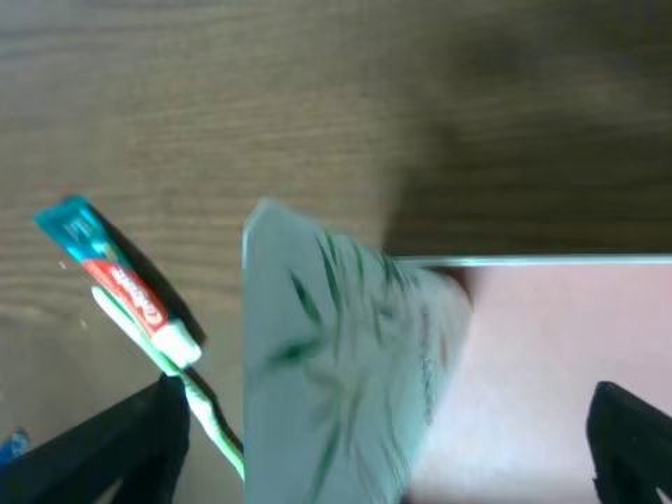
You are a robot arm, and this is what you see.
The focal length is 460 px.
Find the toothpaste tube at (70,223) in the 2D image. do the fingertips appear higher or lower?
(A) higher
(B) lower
(B) lower
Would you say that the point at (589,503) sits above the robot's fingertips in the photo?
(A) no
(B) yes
(A) no
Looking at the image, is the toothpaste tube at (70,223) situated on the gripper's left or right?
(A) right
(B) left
(B) left
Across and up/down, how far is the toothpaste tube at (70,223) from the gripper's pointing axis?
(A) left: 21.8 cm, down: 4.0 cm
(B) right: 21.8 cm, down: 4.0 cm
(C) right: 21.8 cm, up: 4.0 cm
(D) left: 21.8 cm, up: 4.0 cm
(A) left: 21.8 cm, down: 4.0 cm
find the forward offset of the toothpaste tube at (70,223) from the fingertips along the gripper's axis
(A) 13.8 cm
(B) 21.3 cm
(B) 21.3 cm
